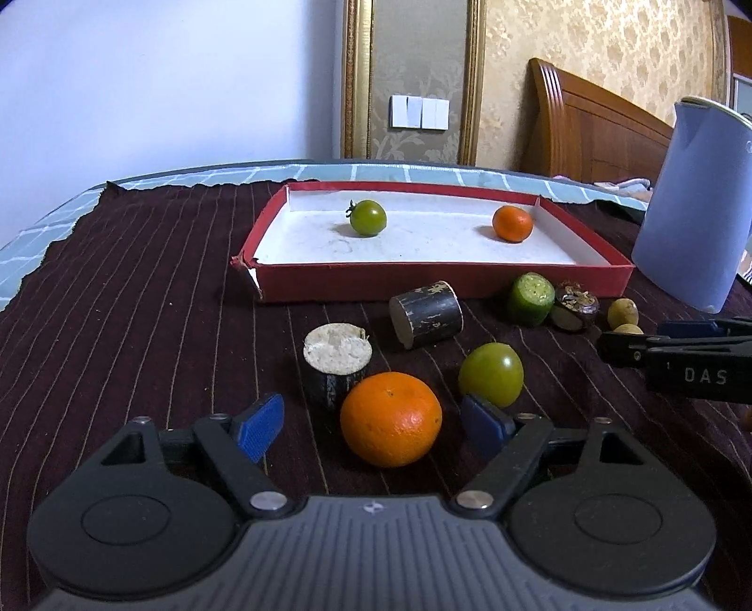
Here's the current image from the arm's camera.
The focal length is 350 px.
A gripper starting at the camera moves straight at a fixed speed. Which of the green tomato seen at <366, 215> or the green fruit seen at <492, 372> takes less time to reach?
The green fruit.
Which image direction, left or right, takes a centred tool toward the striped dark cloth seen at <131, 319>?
Left.
